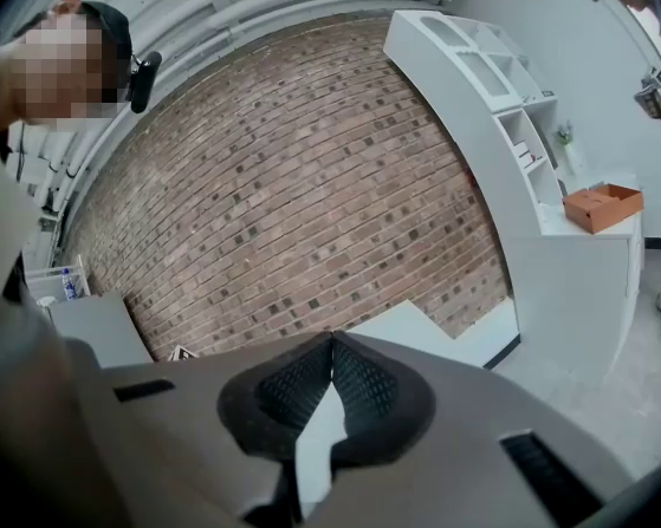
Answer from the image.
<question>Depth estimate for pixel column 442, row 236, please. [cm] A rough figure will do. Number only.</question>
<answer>75</answer>
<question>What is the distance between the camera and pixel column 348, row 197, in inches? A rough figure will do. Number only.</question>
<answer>29</answer>
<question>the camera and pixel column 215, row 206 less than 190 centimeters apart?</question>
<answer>Yes</answer>
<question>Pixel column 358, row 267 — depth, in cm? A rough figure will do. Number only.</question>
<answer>78</answer>
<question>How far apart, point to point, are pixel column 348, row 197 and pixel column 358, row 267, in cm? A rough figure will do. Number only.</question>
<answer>31</answer>
